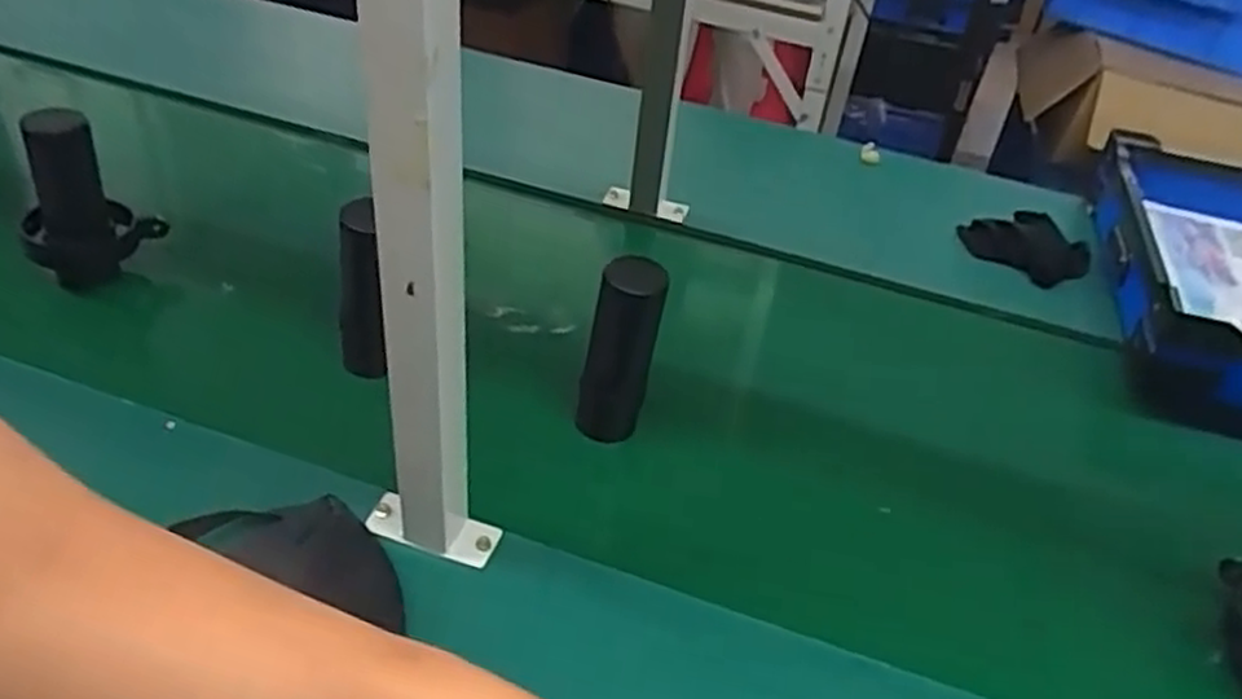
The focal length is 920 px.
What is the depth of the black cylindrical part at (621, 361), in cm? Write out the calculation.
Edges: (640, 256), (601, 442)
True span ≈ 16.1 cm
Apparent span = sqrt((640 - 601)^2 + (442 - 256)^2) = 190 px
Depth = focal length * true span / apparent span = 920 * 16.1 / 190 = 78.0 cm
